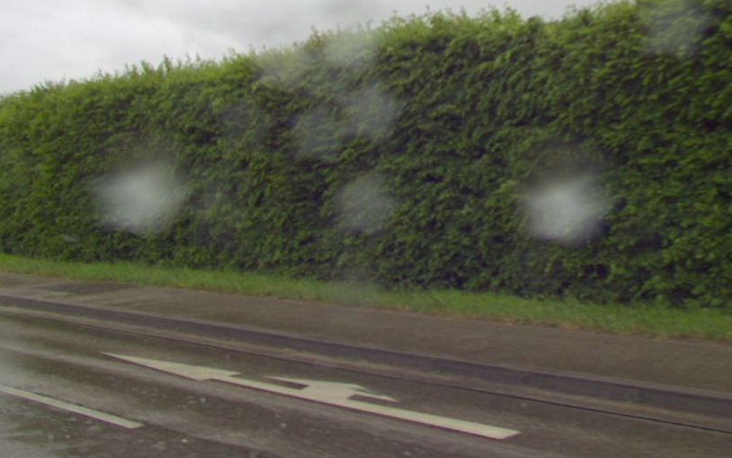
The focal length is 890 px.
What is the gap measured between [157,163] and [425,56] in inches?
255

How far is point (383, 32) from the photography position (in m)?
13.1

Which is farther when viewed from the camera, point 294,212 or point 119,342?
point 119,342

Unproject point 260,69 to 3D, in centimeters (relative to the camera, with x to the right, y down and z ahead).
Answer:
(-176, -260, 1470)

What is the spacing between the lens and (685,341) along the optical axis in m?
8.91

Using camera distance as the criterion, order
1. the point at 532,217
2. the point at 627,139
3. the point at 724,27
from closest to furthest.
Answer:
the point at 724,27, the point at 627,139, the point at 532,217

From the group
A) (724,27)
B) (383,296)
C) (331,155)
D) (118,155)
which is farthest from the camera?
(118,155)

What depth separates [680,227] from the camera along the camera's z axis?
10.4 m

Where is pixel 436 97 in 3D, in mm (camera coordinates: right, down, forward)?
(986, -1766, 12242)

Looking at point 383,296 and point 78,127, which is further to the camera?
point 78,127

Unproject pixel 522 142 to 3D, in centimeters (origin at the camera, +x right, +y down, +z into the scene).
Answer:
(202, -109, 1148)

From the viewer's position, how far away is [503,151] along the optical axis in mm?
11810

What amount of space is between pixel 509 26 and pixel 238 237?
241 inches

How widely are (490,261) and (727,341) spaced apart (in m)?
3.97

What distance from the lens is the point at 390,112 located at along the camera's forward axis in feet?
42.1

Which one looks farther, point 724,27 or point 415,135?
point 415,135

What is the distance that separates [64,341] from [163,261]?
3709 millimetres

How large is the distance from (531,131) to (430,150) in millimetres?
1780

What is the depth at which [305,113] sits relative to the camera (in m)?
13.8

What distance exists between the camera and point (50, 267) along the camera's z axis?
18.0 meters

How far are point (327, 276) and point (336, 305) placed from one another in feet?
6.36

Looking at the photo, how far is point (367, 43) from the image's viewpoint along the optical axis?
13073mm

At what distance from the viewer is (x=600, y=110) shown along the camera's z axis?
10875 mm
